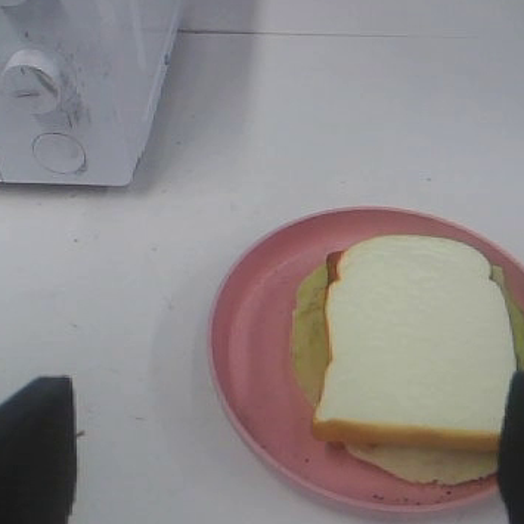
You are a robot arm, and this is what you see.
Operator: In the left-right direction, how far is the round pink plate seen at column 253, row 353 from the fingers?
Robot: 0.6 inches left.
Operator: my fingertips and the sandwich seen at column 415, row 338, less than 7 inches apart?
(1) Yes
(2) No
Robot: 2
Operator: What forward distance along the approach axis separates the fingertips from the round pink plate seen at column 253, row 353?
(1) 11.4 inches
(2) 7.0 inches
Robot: 1
